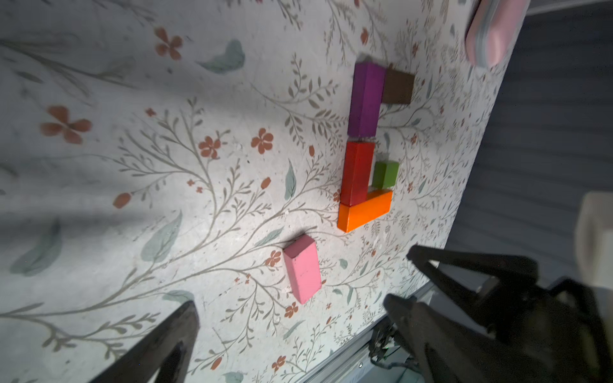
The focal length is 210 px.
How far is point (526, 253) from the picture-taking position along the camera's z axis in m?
0.546

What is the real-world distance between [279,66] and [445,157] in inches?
15.41

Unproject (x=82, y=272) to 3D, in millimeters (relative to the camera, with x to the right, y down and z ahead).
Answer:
(-110, 37, 105)

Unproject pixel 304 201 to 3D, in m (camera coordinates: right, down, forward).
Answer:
(-0.001, 0.009, 0.193)

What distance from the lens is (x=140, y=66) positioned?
0.098m

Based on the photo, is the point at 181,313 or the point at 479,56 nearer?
the point at 181,313

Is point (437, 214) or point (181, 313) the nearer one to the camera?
point (181, 313)

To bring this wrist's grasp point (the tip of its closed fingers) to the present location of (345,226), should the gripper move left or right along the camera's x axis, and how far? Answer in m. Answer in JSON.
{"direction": "right", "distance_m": 0.041}

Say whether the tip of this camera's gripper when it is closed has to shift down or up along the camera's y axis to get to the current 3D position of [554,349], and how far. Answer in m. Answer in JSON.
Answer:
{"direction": "down", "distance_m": 0.024}

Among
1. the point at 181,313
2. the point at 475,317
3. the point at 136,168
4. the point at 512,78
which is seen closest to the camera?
the point at 181,313

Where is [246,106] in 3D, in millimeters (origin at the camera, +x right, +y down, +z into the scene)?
(-37, -50, 135)

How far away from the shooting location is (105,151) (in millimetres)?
98

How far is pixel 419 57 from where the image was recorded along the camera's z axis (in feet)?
0.820

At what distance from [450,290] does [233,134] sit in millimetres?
195

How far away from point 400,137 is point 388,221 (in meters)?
0.117

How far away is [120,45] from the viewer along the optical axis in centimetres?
9.2

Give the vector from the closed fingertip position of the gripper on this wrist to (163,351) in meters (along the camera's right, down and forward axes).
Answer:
(-0.048, 0.000, -0.023)

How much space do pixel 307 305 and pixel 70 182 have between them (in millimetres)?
219

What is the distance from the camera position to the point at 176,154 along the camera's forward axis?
4.61 inches

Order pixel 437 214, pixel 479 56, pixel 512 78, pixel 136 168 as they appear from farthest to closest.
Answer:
pixel 512 78
pixel 437 214
pixel 479 56
pixel 136 168

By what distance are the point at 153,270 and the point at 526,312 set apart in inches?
9.12

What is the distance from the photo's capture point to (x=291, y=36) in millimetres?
142

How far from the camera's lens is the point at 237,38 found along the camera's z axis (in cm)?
12.1

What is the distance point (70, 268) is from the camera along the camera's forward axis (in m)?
0.102

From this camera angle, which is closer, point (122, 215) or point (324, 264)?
point (122, 215)

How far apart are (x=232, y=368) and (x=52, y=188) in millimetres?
184

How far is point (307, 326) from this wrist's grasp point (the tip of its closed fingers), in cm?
18.6
